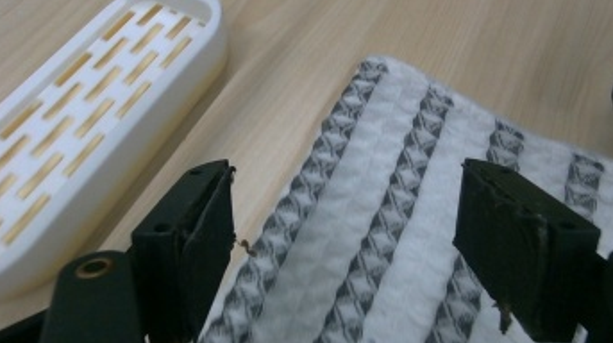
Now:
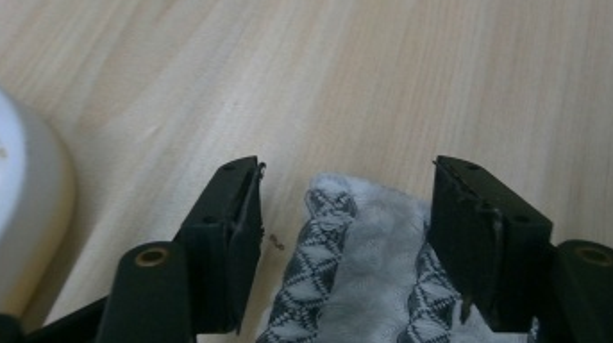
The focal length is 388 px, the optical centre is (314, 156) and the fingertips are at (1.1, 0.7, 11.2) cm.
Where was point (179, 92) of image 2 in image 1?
[290, 15]
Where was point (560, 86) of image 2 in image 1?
[535, 38]
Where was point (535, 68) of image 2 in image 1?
[518, 26]
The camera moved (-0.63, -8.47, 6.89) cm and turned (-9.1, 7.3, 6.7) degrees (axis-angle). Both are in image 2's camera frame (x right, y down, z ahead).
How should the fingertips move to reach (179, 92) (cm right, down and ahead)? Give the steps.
Same point in image 1: (290, 15)
Lens distortion: small
Corrected for the turn = (290, 15) rotated by (9.1, -7.3, -6.7) degrees = (214, -56)
Disparity in y = -56 - 92 = -148 px
Pixels from centre = -56 - 156 = -212 px
Depth = (focal length × move down - pixels from centre × move ahead) / disparity = (388 × (-8.47) - (-212) × 6.89) / (-148) = (-3286.36 - (-1460.68)) / (-148) = -1825.68 / (-148) = 12.3 cm
Right of the camera = (x - centre x) × depth / focal length = (179 - 314) × 12.3 / 388 = -4.3 cm
Down from the camera = (y - centre y) × depth / focal length = (92 - 156) × 12.3 / 388 = -2.0 cm
From the fingertips = (right, down, depth) - fingertips = (-4.3, -2.0, 12.3) - (1.1, 0.7, 11.2) = (-5.4, -2.7, 1.1) cm
Between the fingers? no
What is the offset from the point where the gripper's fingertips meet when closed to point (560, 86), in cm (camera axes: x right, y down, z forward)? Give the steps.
Same point in image 1: (535, 38)
Lens distortion: small
Corrected for the turn = (535, 38) rotated by (9.1, -7.3, -6.7) degrees = (467, -47)
Disparity in y = -47 - 86 = -133 px
Pixels from centre = -47 - 156 = -203 px
Depth = (focal length × move down - pixels from centre × move ahead) / disparity = (388 × (-8.47) - (-203) × 6.89) / (-133) = (-3286.36 - (-1398.67)) / (-133) = -1887.69 / (-133) = 14.2 cm
Right of the camera = (x - centre x) × depth / focal length = (560 - 314) × 14.2 / 388 = 9.0 cm
Down from the camera = (y - centre y) × depth / focal length = (86 - 156) × 14.2 / 388 = -2.6 cm
From the fingertips = (right, down, depth) - fingertips = (9.0, -2.6, 14.2) - (1.1, 0.7, 11.2) = (7.9, -3.3, 3.0) cm
Between the fingers? no
